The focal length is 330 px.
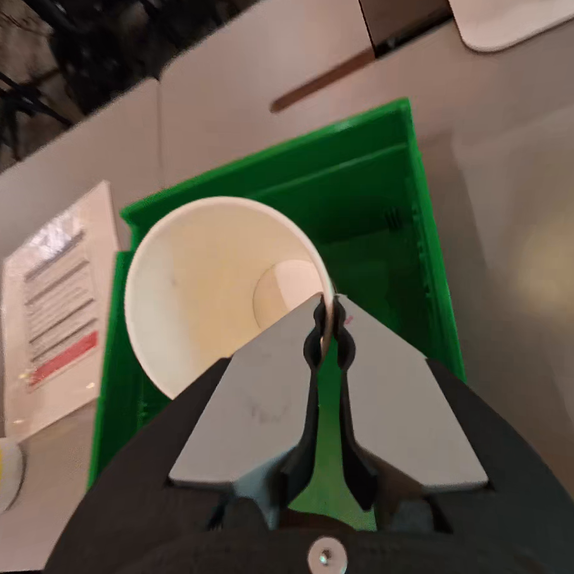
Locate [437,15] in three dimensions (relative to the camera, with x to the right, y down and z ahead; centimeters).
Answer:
(14.1, -24.6, 32.3)

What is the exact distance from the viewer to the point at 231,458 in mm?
67

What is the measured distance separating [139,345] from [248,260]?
0.062 meters

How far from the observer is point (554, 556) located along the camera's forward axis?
4.3 cm

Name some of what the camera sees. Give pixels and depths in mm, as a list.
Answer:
- laminated sheet (58,308): 461 mm
- green box (363,196): 240 mm
- white paper cup (200,287): 171 mm

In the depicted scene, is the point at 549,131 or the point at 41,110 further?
the point at 41,110

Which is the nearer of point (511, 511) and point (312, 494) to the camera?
point (511, 511)

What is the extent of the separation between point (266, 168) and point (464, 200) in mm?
151

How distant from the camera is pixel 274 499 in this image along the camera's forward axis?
68 mm

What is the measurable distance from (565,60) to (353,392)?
325mm

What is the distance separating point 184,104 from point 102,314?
27.7 centimetres

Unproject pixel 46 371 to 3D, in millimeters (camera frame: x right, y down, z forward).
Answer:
(-282, 106, 431)

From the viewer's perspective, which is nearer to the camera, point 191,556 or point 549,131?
point 191,556

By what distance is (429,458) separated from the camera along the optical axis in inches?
2.41

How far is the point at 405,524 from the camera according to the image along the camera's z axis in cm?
5.0

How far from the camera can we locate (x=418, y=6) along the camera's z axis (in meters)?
0.337

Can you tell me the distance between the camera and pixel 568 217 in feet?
0.691

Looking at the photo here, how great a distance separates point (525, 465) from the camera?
0.188ft
